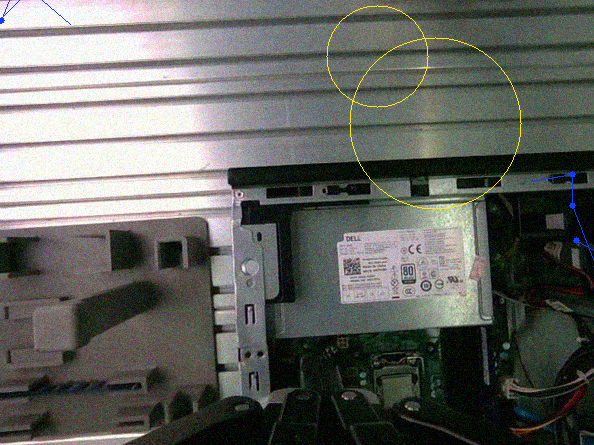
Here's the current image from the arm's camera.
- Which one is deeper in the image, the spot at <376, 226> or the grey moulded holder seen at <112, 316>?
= grey moulded holder seen at <112, 316>
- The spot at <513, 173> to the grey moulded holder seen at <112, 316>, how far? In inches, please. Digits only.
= 12.0
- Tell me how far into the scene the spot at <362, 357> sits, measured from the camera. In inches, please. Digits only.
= 14.1
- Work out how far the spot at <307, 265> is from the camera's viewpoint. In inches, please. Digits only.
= 8.7
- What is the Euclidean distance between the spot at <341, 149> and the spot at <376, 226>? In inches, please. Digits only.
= 7.1
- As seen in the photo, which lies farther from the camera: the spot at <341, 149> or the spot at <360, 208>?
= spot at <341, 149>
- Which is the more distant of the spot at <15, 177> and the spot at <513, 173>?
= spot at <15, 177>
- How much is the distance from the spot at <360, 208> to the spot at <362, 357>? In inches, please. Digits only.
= 7.7
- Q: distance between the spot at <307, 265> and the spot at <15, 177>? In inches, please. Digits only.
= 13.5
